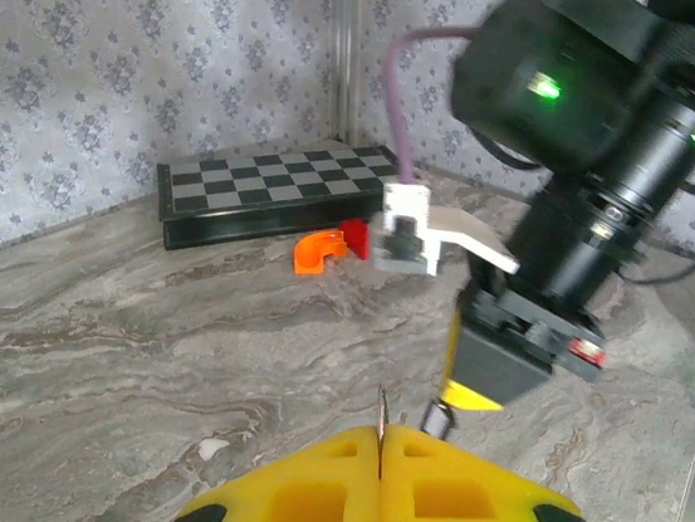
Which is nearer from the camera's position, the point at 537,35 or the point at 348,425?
the point at 537,35

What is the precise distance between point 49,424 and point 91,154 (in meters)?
0.411

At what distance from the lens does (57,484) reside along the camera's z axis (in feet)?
1.131

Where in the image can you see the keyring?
(381, 411)

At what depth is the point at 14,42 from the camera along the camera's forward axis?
1.879ft

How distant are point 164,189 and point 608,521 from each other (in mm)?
601

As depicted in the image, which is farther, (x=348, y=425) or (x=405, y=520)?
(x=348, y=425)

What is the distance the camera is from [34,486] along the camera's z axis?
1.128 feet

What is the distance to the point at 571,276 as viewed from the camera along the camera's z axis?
239mm

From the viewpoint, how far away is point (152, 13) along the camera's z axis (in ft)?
2.216

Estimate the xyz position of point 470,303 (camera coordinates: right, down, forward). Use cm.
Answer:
(6.6, 2.3, 26.1)

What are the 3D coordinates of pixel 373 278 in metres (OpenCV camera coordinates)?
(0.031, 0.020, 0.568)

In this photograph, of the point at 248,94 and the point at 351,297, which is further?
the point at 248,94

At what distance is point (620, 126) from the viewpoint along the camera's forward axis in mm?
202

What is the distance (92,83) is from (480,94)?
60.8 centimetres

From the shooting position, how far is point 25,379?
42.6 centimetres

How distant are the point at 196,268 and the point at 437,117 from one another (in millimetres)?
534

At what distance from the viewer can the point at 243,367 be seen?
0.443 meters
